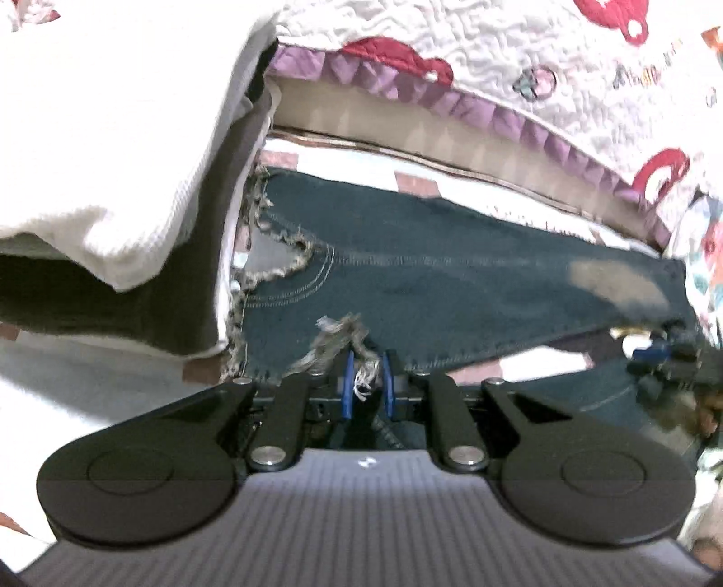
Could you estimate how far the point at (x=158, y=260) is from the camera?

Approx. 10.1 centimeters.

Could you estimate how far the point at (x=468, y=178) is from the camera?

Approx. 52.7 centimeters.

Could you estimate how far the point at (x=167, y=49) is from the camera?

Approx. 11.7 centimeters.

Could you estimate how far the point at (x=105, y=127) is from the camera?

Approx. 9.3 centimeters.

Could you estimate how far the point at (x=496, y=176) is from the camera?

Approx. 55.1 centimeters.

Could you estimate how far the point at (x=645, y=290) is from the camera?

Approx. 45.4 centimeters.

